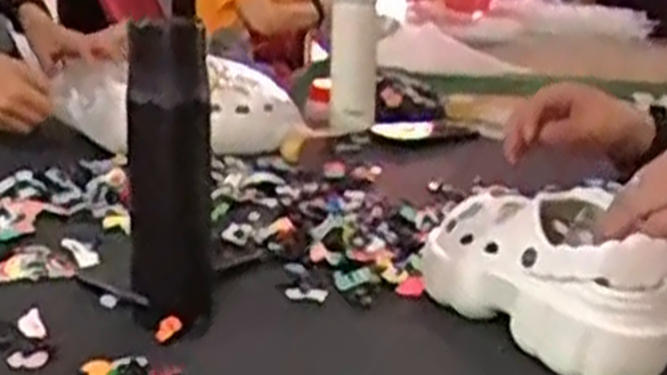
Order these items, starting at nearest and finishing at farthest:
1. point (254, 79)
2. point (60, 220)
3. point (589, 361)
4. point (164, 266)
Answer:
point (589, 361), point (164, 266), point (60, 220), point (254, 79)

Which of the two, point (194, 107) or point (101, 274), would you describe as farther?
point (101, 274)

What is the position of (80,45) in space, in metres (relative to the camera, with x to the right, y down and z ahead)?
(-0.383, -0.214, 1.566)

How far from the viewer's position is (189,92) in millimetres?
792

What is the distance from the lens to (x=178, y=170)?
0.829 meters

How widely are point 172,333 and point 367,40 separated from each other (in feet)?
2.793

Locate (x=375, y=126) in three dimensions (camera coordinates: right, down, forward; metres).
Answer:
(0.064, -0.092, 1.588)

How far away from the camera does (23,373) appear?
0.734m

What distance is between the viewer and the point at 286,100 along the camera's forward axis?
4.764 ft

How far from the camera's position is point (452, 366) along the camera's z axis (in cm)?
75.4

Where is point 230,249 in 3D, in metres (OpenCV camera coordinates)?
(-0.101, 0.061, 1.017)

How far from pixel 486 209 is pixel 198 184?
25.3 centimetres

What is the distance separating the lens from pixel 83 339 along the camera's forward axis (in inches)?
31.08

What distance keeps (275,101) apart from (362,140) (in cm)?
16.2

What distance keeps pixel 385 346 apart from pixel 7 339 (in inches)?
11.41

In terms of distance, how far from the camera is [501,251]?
827 mm

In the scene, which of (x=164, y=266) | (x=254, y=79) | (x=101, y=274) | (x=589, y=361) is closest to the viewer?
(x=589, y=361)

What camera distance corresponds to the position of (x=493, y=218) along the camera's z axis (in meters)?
0.878

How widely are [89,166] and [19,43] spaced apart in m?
0.471

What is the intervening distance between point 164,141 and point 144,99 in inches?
1.75

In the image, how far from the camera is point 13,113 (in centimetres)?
132.5

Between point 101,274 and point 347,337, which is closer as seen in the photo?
point 347,337

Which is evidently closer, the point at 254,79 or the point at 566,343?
the point at 566,343
